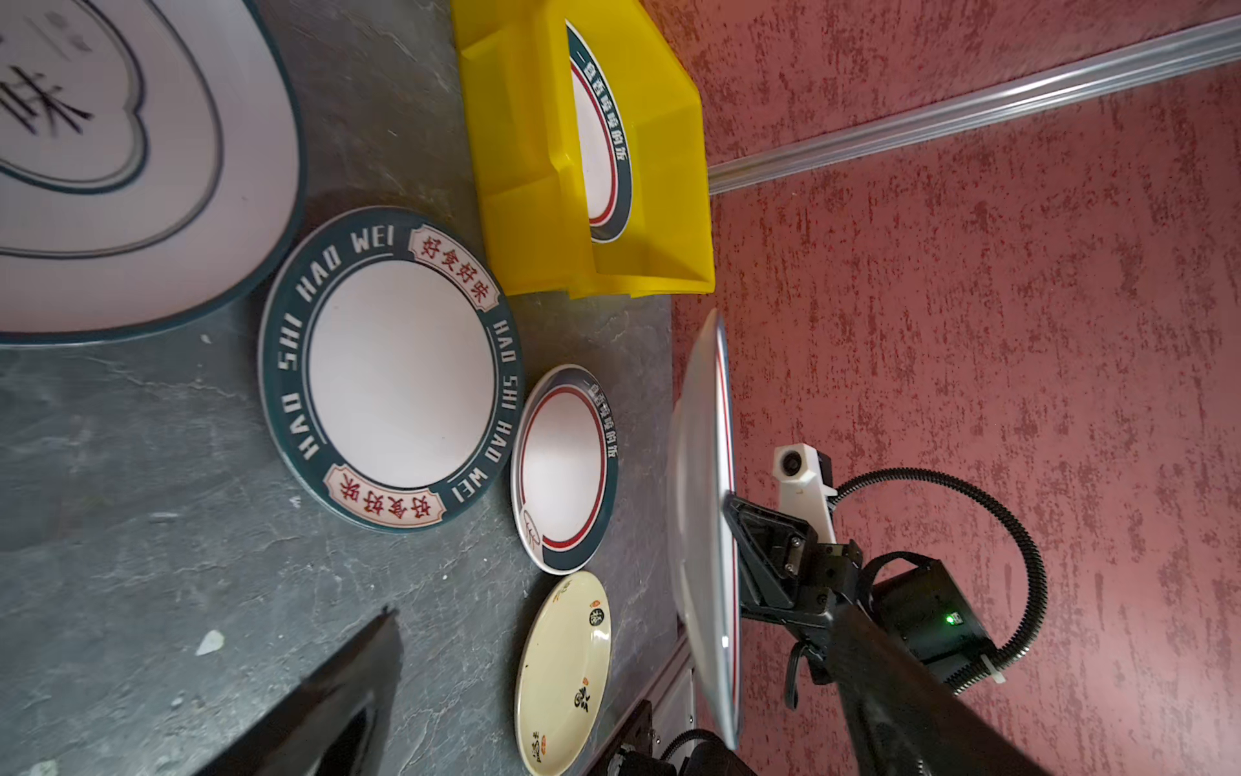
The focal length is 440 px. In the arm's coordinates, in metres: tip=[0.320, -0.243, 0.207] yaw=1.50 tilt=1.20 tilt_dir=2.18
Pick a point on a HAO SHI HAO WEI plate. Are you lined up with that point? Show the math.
HAO SHI HAO WEI plate: pixel (401, 369)
Going straight down, the gripper lands at: (184, 555)
Error right in the picture ≈ 0.088 m
Error up in the picture ≈ 0.087 m
Picture right, in the arm's axes = (cos(yaw), sin(yaw)) = (cos(1.50), sin(1.50)) = (0.071, 0.997)
Picture up, in the arm's axes = (-sin(yaw), cos(yaw)) = (-0.997, 0.071)
Move = error right × picture right + error up × picture up = 0.088 × (0.071, 0.997) + 0.087 × (-0.997, 0.071) = (-0.080, 0.094) m
New position = tip + move = (0.320, -0.243) + (-0.080, 0.094) = (0.240, -0.149) m
Length of the move = √((-0.080)² + 0.094²) = 0.123 m
Lined up (within 0.02 m)? 0.123 ≥ 0.02, so no
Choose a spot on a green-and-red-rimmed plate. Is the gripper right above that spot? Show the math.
Green-and-red-rimmed plate: pixel (564, 467)
Going straight down, the gripper lands at: (184, 555)
Error right in the picture ≈ 0.274 m
Error up in the picture ≈ 0.028 m
Picture right, in the arm's axes = (cos(yaw), sin(yaw)) = (cos(1.50), sin(1.50)) = (0.071, 0.997)
Picture up, in the arm's axes = (-sin(yaw), cos(yaw)) = (-0.997, 0.071)
Move = error right × picture right + error up × picture up = 0.274 × (0.071, 0.997) + 0.028 × (-0.997, 0.071) = (-0.008, 0.275) m
New position = tip + move = (0.320, -0.243) + (-0.008, 0.275) = (0.312, 0.032) m
Length of the move = √((-0.008)² + 0.275²) = 0.275 m
Lined up (within 0.02 m)? 0.275 ≥ 0.02, so no
